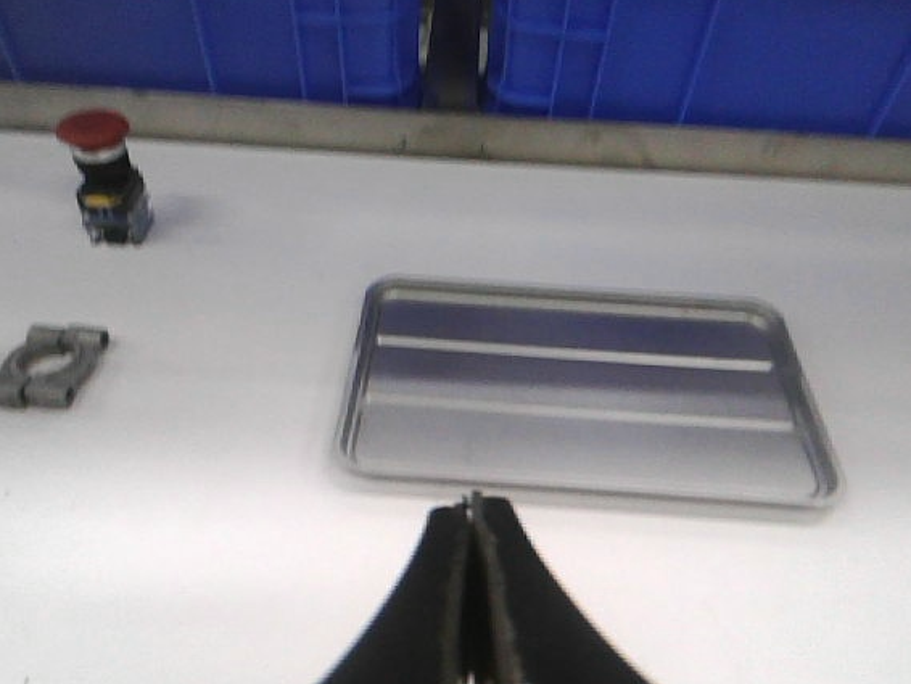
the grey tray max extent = 23.5 centimetres
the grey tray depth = 40.8 centimetres
